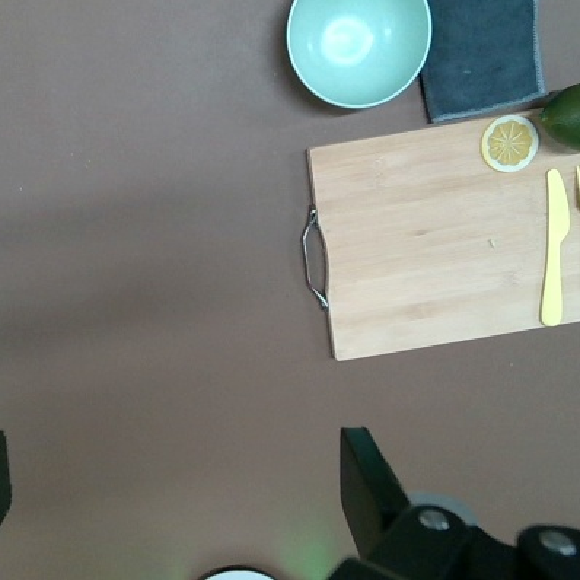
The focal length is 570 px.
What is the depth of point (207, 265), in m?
0.602
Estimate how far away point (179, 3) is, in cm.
54.9
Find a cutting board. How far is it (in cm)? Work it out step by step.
Position in the image: (435, 236)
Edge pixels: (459, 124), (493, 334)
Span in the image = sqrt((493 - 459)^2 + (334 - 124)^2) = 213 px
Physical span: about 23.3 cm
Depth = focal length * physical span / span in the image = 570 * 23.3 / 213 = 62.4 cm
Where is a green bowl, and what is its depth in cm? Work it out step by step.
Position in the image: (360, 12)
Edge pixels: (287, 31), (430, 31)
Span in the image = 430 - 287 = 143 px
Physical span: about 13.0 cm
Depth = focal length * physical span / span in the image = 570 * 13.0 / 143 = 51.8 cm
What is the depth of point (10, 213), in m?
0.585
